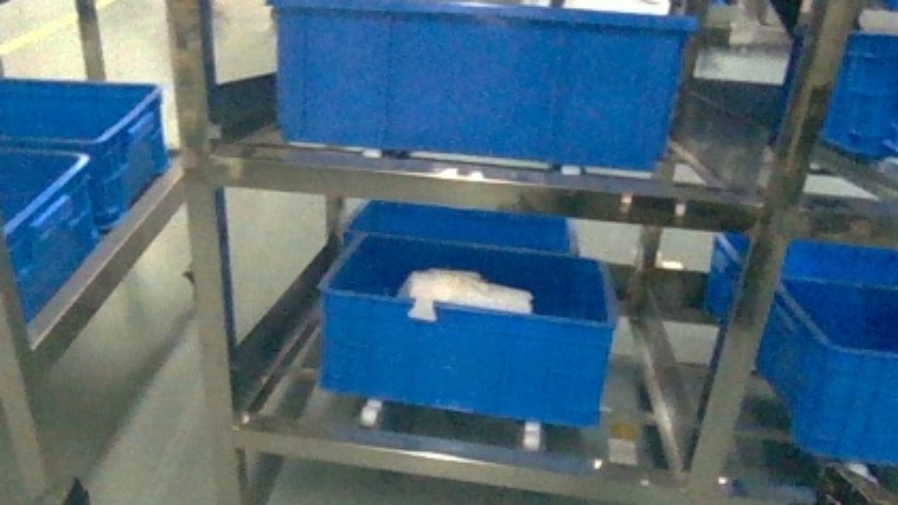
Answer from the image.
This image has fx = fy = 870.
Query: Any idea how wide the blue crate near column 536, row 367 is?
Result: 0.409 m.
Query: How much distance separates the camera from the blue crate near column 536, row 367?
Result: 1.228 m.
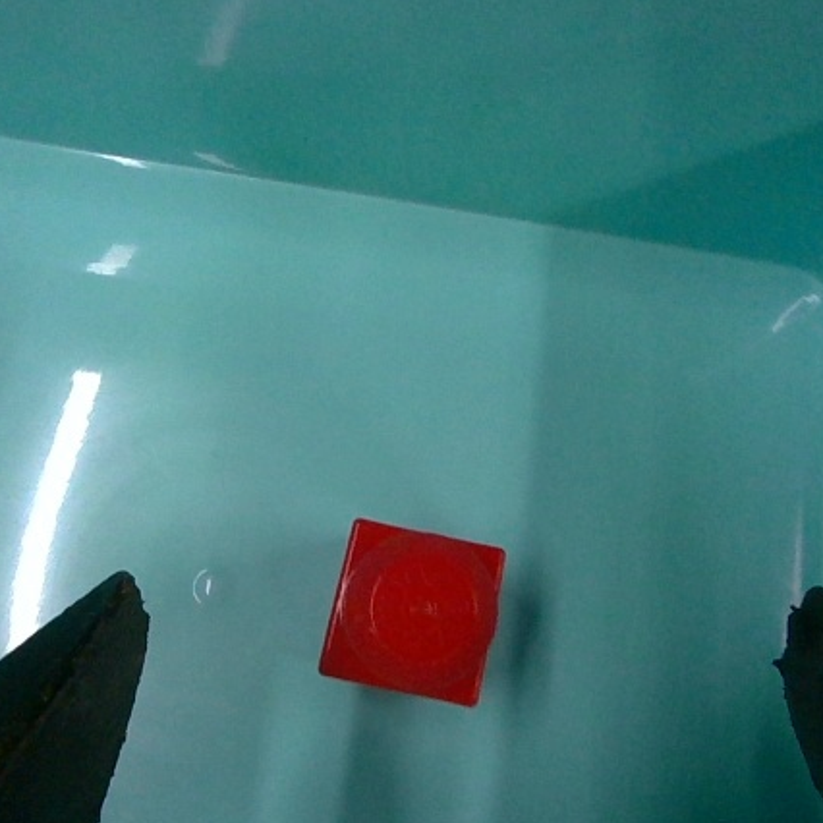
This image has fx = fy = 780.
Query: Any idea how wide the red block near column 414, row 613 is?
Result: 0.029 m.
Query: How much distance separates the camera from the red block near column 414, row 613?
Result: 0.140 m.
